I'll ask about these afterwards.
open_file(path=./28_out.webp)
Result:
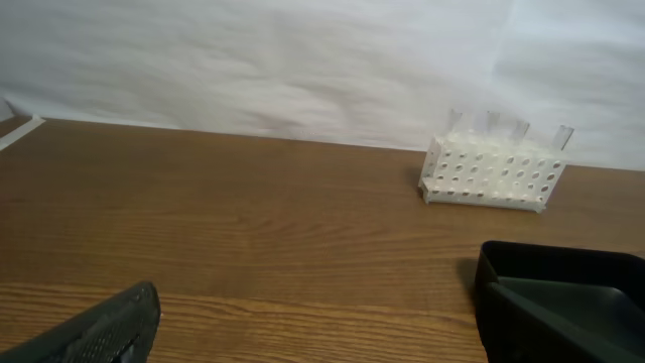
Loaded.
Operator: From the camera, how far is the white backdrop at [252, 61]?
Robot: The camera is separated from the white backdrop at [252, 61] by 22.6 in.
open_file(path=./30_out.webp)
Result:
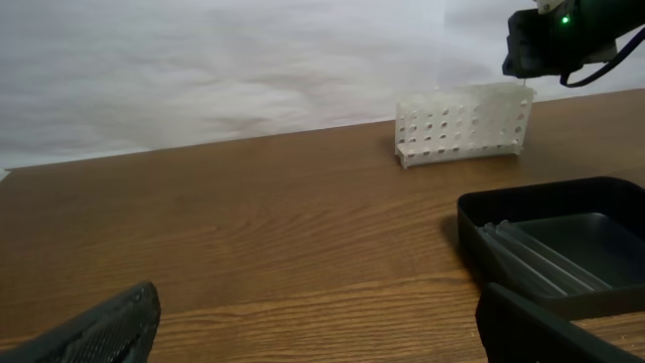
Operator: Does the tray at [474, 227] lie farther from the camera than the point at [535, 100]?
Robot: no
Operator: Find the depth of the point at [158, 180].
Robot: The distance from the camera to the point at [158, 180] is 20.4 in.
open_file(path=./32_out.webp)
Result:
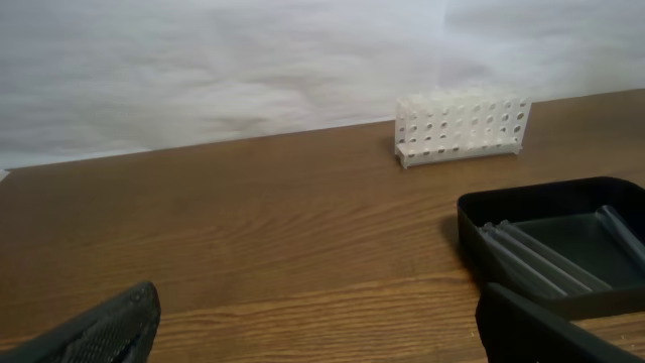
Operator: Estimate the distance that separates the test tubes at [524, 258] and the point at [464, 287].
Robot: The straight-line distance between the test tubes at [524, 258] and the point at [464, 287] is 2.8 in.
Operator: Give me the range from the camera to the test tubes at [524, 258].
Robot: The distance between the lens and the test tubes at [524, 258] is 12.1 in.
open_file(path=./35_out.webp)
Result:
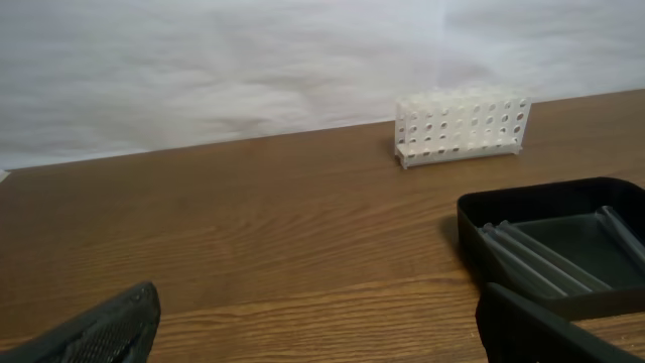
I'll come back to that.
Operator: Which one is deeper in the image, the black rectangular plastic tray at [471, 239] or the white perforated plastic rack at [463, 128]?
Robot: Of the white perforated plastic rack at [463, 128] and the black rectangular plastic tray at [471, 239], the more distant from the viewpoint is the white perforated plastic rack.
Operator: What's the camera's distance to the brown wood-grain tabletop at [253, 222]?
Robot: From the lens, the brown wood-grain tabletop at [253, 222] is about 15.9 in away.
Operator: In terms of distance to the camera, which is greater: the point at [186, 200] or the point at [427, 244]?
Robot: Between the point at [186, 200] and the point at [427, 244], the more distant from the lens is the point at [186, 200].
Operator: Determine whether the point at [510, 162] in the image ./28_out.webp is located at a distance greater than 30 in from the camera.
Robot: no
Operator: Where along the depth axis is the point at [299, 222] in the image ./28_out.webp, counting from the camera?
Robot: Seen from the camera, the point at [299, 222] in the image ./28_out.webp lies at a depth of 16.2 in.
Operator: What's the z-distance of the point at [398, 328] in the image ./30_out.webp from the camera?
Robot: The distance from the camera to the point at [398, 328] in the image ./30_out.webp is 10.3 in.
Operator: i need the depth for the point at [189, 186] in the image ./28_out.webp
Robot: The point at [189, 186] in the image ./28_out.webp is at a depth of 18.2 in.
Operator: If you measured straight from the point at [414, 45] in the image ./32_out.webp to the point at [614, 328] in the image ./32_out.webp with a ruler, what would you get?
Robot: Between the point at [414, 45] in the image ./32_out.webp and the point at [614, 328] in the image ./32_out.webp, the distance is 18.9 in.
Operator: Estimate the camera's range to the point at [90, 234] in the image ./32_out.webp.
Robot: The distance between the lens and the point at [90, 234] in the image ./32_out.webp is 16.3 in.
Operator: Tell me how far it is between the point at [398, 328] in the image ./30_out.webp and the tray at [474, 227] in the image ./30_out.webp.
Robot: The direct distance between the point at [398, 328] in the image ./30_out.webp and the tray at [474, 227] in the image ./30_out.webp works out to 4.5 in.
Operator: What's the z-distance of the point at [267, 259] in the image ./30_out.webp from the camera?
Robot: From where the picture was taken, the point at [267, 259] in the image ./30_out.webp is about 13.5 in away.
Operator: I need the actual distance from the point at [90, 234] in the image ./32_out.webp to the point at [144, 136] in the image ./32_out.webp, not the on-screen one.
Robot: The real-world distance between the point at [90, 234] in the image ./32_out.webp and the point at [144, 136] in the image ./32_out.webp is approximately 10.0 in.
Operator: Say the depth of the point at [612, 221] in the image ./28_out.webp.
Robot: The point at [612, 221] in the image ./28_out.webp appears at a camera distance of 18.9 in.
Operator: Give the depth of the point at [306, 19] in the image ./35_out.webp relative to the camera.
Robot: Relative to the camera, the point at [306, 19] in the image ./35_out.webp sits at a depth of 21.1 in.
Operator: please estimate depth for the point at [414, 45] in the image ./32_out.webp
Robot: The depth of the point at [414, 45] in the image ./32_out.webp is 22.4 in.
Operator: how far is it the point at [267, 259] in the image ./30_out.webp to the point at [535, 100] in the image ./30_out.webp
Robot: From the point at [267, 259] in the image ./30_out.webp to the point at [535, 100] in the image ./30_out.webp it is 24.4 in.
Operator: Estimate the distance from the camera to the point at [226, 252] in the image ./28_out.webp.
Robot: The point at [226, 252] in the image ./28_out.webp sits 13.9 in from the camera.
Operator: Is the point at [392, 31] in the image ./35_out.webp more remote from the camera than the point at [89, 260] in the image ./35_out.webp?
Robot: yes
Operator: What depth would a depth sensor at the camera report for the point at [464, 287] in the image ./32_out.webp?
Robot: Measured from the camera, the point at [464, 287] in the image ./32_out.webp is 11.4 in away.
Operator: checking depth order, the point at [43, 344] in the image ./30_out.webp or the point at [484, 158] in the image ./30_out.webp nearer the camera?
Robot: Out of the point at [43, 344] in the image ./30_out.webp and the point at [484, 158] in the image ./30_out.webp, closest to the camera is the point at [43, 344] in the image ./30_out.webp.
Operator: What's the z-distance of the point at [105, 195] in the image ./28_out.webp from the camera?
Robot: By my estimate, the point at [105, 195] in the image ./28_out.webp is 16.9 in from the camera.
